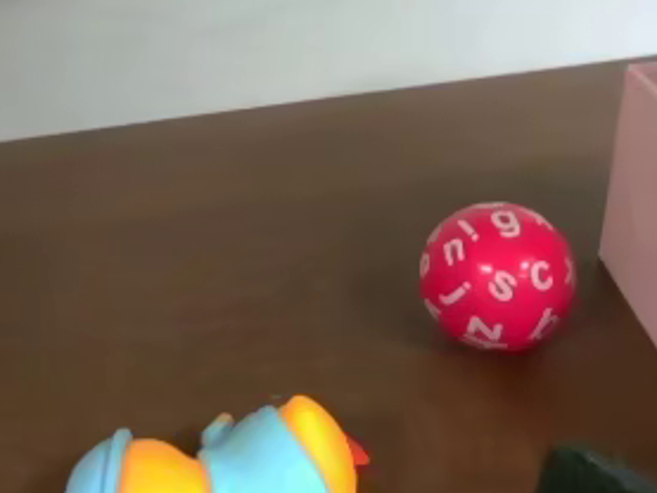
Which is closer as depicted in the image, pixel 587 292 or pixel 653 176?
pixel 653 176

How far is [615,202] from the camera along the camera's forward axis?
1.300 ft

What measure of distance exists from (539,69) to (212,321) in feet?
1.25

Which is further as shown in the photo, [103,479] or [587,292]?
[587,292]

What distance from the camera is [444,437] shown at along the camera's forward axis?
0.33 meters

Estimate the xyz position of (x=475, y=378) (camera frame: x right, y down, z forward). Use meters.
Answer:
(0.061, 0.057, 0.354)

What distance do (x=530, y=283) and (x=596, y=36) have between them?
37.0cm

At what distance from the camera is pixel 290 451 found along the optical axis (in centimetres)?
26.2

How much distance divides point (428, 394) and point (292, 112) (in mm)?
322

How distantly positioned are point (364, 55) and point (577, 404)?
1.183ft

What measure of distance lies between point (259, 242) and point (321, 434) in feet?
0.64

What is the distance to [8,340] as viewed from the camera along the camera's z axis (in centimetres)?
38.6

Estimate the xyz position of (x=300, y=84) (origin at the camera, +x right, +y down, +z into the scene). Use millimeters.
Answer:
(-25, -131, 624)

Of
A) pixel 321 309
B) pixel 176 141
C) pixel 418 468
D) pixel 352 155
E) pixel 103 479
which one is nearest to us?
pixel 103 479

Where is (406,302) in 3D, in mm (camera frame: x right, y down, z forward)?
(37, 27, 401)

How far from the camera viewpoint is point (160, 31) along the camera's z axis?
0.58 meters

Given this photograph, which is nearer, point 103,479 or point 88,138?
point 103,479

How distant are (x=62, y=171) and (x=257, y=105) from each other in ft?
0.56

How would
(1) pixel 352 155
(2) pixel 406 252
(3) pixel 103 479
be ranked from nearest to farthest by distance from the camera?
(3) pixel 103 479
(2) pixel 406 252
(1) pixel 352 155

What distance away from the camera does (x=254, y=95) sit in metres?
0.62

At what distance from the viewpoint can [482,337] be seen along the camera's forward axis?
346 mm

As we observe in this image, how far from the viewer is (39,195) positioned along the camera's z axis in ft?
1.71

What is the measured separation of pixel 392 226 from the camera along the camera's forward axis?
18.18 inches
